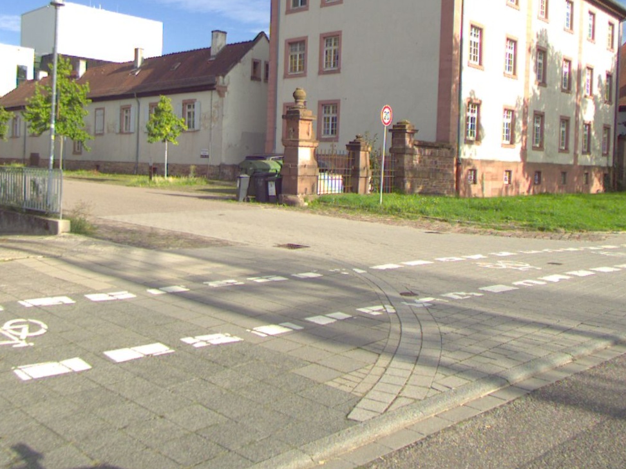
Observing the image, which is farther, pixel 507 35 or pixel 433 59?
pixel 507 35

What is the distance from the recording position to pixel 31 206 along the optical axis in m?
12.1

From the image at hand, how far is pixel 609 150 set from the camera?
44.1 meters

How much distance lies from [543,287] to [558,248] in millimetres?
4165

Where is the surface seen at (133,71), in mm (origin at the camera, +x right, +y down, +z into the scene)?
(-13345, -11643, 45593)

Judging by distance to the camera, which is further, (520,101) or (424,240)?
(520,101)

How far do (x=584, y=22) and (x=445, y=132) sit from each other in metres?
16.6

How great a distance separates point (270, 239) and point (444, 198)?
12.3 meters

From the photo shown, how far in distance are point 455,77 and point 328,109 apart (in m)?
7.17

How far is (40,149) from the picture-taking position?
52.1 metres

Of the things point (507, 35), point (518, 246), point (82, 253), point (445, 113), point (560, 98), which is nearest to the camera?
point (82, 253)

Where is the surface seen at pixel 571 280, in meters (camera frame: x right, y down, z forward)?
(3.24, 0.53, 8.88)

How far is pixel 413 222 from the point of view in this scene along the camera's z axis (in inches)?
673

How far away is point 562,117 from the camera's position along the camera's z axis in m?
37.6

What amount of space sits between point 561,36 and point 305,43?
14285 mm

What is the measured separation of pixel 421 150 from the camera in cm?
2593

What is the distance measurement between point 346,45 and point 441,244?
21245mm

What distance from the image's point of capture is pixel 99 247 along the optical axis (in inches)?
377

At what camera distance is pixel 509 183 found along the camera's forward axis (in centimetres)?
3282

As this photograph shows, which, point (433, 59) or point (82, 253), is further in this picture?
point (433, 59)

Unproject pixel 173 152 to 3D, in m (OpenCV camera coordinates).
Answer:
(-8.98, -5.04, 40.22)

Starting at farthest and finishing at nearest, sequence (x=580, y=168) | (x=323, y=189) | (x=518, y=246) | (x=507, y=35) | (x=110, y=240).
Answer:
(x=580, y=168) > (x=507, y=35) > (x=323, y=189) > (x=518, y=246) > (x=110, y=240)

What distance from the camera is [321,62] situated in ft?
106
